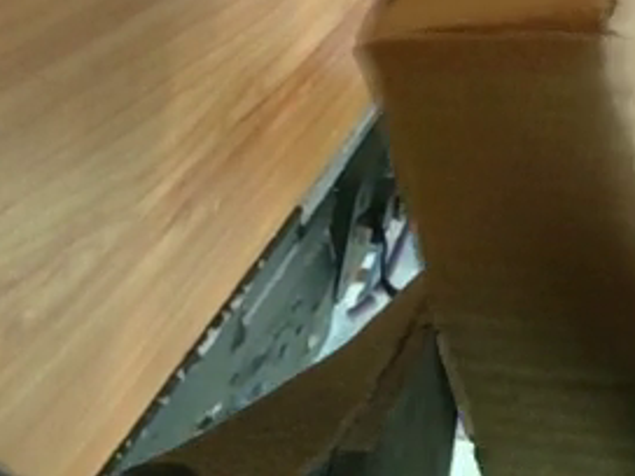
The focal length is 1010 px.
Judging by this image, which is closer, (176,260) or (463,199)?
(463,199)

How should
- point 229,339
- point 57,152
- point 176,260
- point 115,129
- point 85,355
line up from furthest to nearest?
point 229,339 > point 176,260 > point 85,355 > point 115,129 > point 57,152

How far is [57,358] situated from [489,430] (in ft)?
0.404

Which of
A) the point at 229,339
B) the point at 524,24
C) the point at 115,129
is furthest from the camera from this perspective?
the point at 229,339

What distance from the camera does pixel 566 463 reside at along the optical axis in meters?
0.127

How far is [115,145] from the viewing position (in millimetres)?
220

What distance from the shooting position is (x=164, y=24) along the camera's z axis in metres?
0.221

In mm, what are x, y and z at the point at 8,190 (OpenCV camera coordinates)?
(-49, -8, 184)

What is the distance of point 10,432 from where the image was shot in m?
0.218

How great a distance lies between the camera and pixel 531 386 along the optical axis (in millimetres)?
120

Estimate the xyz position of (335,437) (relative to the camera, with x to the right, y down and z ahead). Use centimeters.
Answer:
(0.2, 1.6, 8.7)

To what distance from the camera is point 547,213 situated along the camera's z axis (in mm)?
102

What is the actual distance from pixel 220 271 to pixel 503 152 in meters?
0.228

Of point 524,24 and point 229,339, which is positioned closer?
point 524,24

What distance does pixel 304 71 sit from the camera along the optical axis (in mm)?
337

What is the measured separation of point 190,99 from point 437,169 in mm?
154

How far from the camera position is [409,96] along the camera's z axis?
98 mm

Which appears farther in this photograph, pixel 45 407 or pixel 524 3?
pixel 45 407

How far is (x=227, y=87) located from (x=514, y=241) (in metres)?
0.176

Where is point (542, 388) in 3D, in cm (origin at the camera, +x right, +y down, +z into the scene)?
(2.7, 1.8, 12.0)

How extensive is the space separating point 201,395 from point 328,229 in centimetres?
12.2

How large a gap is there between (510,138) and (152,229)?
167 mm

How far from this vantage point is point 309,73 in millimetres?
342
